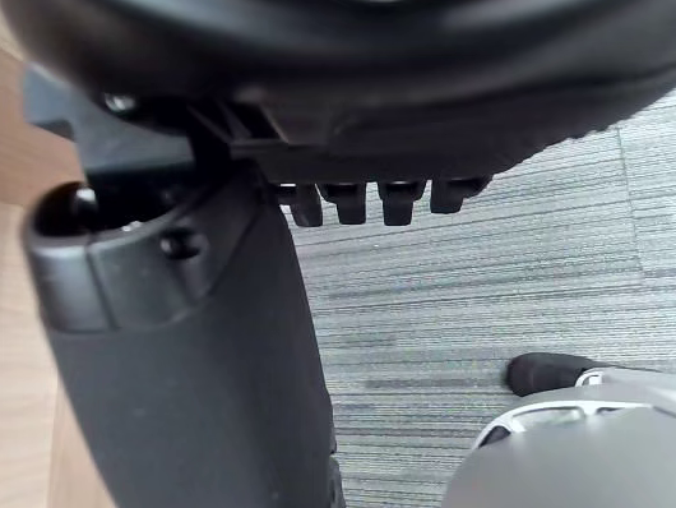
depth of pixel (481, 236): 566 mm
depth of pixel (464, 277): 560 mm
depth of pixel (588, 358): 485 mm
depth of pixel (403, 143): 63 mm
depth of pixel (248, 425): 58 mm
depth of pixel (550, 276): 522 mm
